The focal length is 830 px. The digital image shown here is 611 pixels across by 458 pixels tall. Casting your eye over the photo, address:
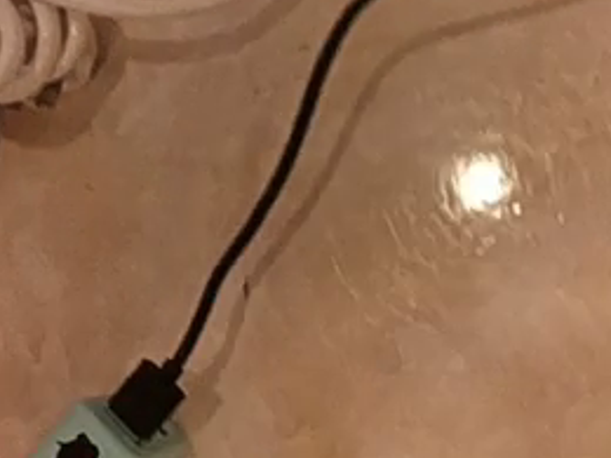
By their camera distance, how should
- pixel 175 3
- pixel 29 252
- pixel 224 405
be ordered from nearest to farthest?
1. pixel 175 3
2. pixel 224 405
3. pixel 29 252

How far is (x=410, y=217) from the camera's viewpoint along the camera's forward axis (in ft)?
0.765

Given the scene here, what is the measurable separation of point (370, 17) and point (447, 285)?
0.269 ft

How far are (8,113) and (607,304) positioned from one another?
0.200m

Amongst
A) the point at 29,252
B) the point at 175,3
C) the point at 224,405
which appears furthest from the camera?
the point at 29,252

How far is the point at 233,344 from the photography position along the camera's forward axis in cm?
24.4

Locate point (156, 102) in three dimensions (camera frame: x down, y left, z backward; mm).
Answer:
(-39, 47, -256)

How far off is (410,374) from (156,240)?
0.086 meters

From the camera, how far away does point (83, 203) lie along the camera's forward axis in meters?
0.261

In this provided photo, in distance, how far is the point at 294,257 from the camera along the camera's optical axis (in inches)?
9.50

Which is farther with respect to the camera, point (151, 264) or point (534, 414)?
point (151, 264)

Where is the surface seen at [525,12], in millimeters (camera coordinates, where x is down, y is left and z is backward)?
(-62, -63, -229)

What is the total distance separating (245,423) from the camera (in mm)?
242

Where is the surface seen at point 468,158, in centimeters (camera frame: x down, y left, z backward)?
(-2.0, -4.6, -23.0)

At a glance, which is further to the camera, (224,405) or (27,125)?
(27,125)

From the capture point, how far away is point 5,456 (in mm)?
263

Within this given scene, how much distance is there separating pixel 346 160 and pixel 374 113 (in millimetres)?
16

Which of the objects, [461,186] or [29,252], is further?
[29,252]

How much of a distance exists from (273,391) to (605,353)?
94 mm

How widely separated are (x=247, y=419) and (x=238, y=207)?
0.062 m

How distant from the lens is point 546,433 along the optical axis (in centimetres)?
21.9

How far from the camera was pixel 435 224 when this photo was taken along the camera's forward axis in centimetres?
23.1

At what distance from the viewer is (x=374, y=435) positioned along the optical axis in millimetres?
232
